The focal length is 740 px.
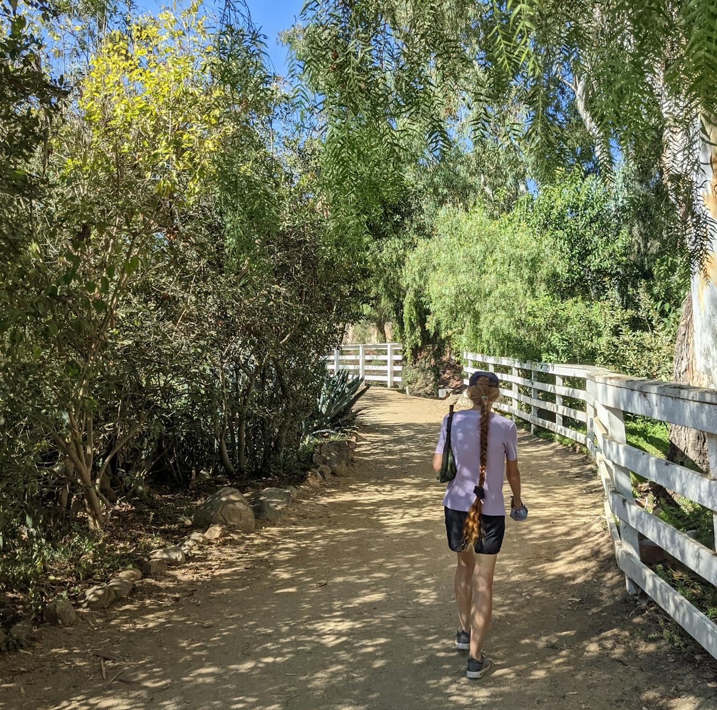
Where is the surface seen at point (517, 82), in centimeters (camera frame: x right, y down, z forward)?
(121, -207, 561)

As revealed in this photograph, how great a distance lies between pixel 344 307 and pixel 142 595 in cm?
521

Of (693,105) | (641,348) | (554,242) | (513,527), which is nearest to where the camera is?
(693,105)

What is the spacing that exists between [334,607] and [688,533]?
2.67m

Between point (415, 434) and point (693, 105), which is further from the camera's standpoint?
point (415, 434)

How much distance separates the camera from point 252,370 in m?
9.25

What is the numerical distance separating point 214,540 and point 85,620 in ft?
6.45

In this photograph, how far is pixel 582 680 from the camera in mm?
4004

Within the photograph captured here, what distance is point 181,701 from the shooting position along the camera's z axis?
405 centimetres

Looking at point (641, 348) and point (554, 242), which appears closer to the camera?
point (641, 348)

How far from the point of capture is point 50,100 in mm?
4492

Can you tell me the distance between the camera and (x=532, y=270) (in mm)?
15281

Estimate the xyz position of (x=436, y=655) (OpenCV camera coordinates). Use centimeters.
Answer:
(47, 182, 447)

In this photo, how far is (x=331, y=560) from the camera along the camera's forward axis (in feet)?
21.8

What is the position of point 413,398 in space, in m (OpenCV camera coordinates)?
(1.53, 1.22, 20.64)

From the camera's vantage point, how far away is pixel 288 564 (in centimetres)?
661

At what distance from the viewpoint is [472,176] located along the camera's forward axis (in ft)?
73.2

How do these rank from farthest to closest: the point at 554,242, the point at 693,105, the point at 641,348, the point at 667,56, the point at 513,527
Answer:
the point at 554,242 > the point at 641,348 > the point at 513,527 > the point at 667,56 > the point at 693,105

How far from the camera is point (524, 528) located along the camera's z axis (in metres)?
7.27

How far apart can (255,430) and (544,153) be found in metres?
6.69

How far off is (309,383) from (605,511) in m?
4.61

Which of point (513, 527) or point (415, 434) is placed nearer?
point (513, 527)

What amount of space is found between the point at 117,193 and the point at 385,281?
1822cm
